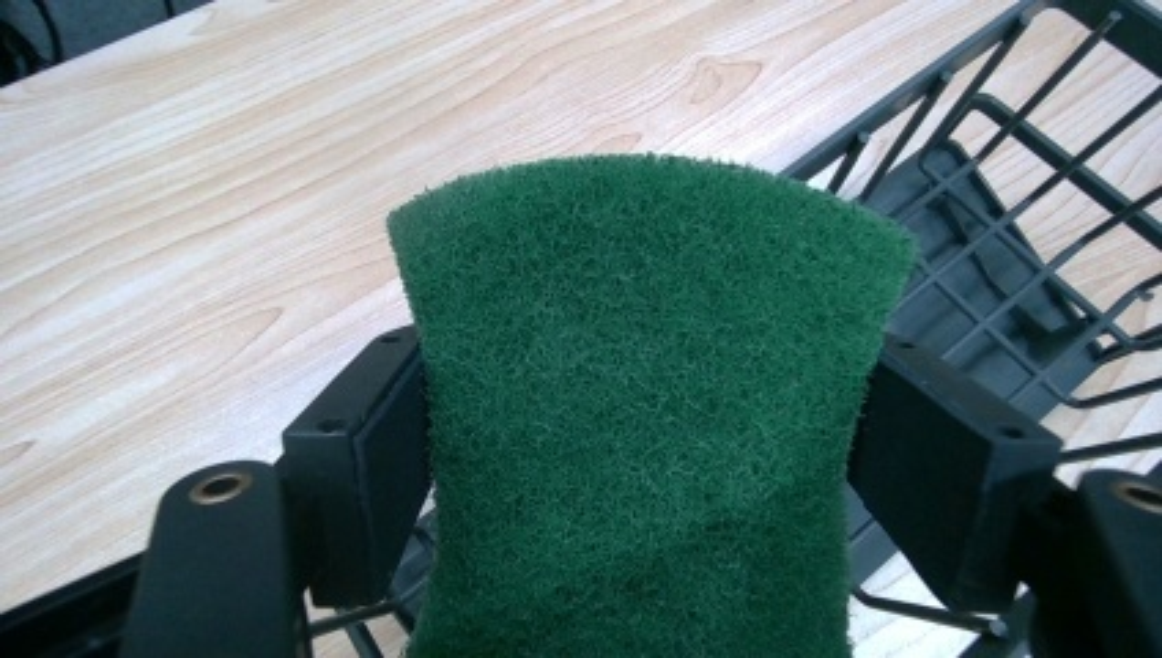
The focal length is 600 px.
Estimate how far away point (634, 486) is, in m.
0.077
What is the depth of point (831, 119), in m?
0.254
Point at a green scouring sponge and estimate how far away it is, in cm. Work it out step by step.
Pixel: (650, 294)
Endpoints: (431, 407), (859, 407)
Span in pixels = 859 - 431 = 428 px
Actual span ≈ 5.8 cm
Distance = focal length * actual span / span in pixels = 600 * 5.8 / 428 = 8.1 cm
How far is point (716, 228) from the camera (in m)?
0.073
